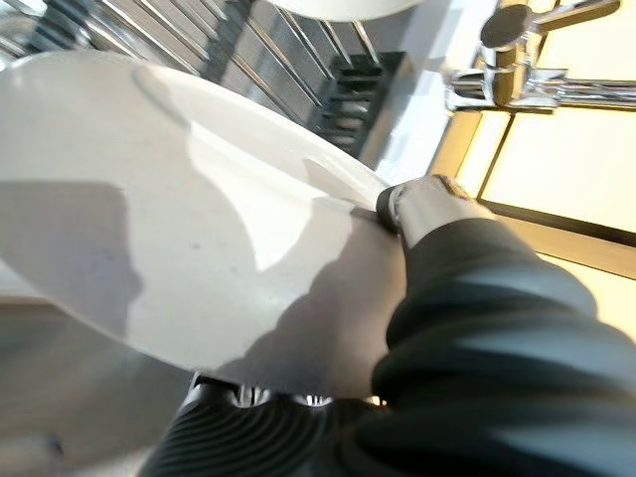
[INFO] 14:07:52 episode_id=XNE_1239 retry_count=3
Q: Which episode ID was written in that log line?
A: XNE_1239
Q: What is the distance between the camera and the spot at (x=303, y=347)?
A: 7.6 centimeters
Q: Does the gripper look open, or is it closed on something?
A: Closed on a plate
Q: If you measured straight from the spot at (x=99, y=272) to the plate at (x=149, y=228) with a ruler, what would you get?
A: 1.5 centimeters
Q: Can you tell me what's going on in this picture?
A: A gripper with dark, ribbed fingers is holding a large pale plate up close to the camera. Behind it are a rack with metal bars and a shiny metal faucet-like fixture. Bright light falls across the scene and casts strong shadows.
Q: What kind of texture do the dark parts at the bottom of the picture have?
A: They are covered in rounded ridges, like a series of ribs.
